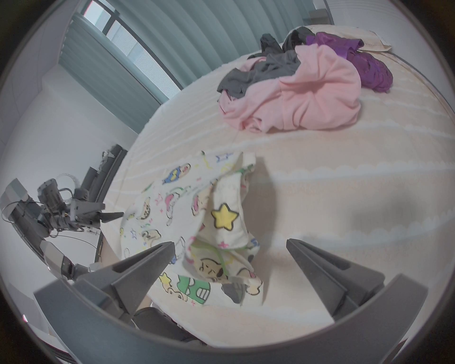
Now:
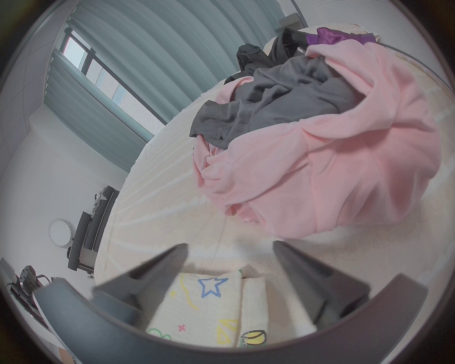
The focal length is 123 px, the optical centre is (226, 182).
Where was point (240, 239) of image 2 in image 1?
[245, 138]
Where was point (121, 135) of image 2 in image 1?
[136, 95]
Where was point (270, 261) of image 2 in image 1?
[260, 145]
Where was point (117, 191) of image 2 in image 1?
[126, 149]
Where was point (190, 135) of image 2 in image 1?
[218, 90]
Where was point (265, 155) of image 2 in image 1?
[262, 90]
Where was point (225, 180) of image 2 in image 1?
[242, 106]
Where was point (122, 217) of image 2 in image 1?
[140, 158]
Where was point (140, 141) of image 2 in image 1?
[153, 101]
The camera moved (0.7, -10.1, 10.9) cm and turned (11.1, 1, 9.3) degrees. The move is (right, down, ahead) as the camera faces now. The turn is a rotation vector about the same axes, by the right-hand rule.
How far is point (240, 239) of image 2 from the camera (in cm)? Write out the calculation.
Same point in image 1: (245, 138)
Lens distortion: small
With the camera's turn undone = (245, 138) rotated by (-11.1, -1, -9.3) degrees = (237, 161)
Disparity in y = 161 - 239 = -78 px
Pixels from centre = 161 - 182 = -21 px
Depth = (focal length * move down - pixels from centre * move ahead) / disparity = (123 * (-10.1) - (-21) * 10.9) / (-78) = (-1242.3 - (-228.9)) / (-78) = -1013.4 / (-78) = 13.0 cm
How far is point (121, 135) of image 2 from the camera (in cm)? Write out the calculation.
Same point in image 1: (136, 95)
Lens distortion: too large to triangulate
Depth: about 146.7 cm
